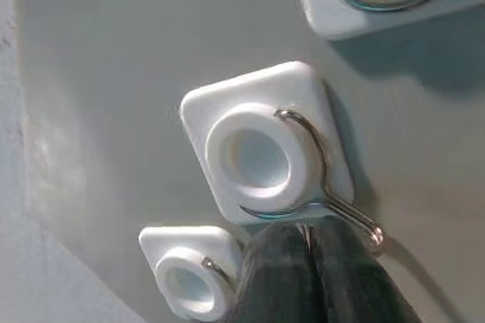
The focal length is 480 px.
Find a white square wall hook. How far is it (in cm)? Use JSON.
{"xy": [258, 159], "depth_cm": 12.9}
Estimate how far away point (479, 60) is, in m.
0.093
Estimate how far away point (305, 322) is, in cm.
6.6
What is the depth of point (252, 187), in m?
0.135
